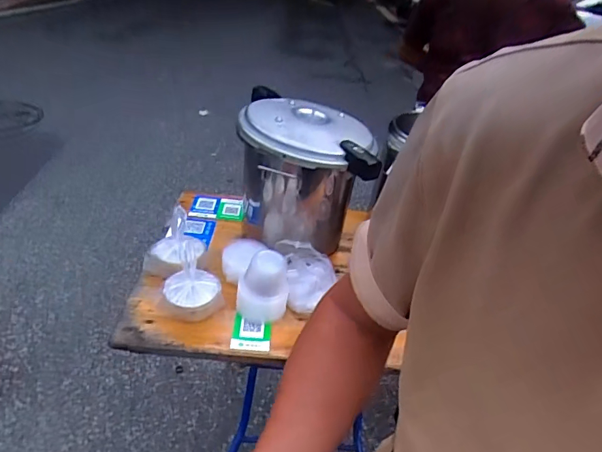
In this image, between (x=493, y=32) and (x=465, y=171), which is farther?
(x=493, y=32)

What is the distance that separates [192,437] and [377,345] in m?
1.278

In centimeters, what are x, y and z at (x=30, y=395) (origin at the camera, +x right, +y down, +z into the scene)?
(-97.3, 60.9, 157.4)

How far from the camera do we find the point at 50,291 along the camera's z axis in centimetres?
202.0

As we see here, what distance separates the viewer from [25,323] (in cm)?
183.9

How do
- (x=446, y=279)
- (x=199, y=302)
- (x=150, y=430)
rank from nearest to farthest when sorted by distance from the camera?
(x=446, y=279), (x=199, y=302), (x=150, y=430)

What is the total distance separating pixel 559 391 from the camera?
0.221 m

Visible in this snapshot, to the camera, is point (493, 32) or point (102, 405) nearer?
point (493, 32)

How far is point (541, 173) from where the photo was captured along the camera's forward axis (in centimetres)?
22.3

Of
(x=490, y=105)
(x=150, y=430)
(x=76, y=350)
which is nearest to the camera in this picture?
(x=490, y=105)

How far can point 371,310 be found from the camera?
40.0cm

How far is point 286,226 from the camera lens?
1.173 m

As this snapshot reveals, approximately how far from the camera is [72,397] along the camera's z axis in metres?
1.583

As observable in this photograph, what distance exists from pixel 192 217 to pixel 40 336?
101.3cm

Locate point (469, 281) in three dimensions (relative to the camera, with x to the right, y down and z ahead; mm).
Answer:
(97, 32, 252)

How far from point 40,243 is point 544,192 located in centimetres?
255.9

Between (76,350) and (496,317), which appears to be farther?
(76,350)

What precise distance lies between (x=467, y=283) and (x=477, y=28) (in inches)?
51.07

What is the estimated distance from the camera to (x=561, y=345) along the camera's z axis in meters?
0.217

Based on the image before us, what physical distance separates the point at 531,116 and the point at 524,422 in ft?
0.543

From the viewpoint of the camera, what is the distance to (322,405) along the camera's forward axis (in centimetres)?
44.9

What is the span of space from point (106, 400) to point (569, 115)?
68.28 inches

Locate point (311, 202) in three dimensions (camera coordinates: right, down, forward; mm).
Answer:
(27, -63, 1189)
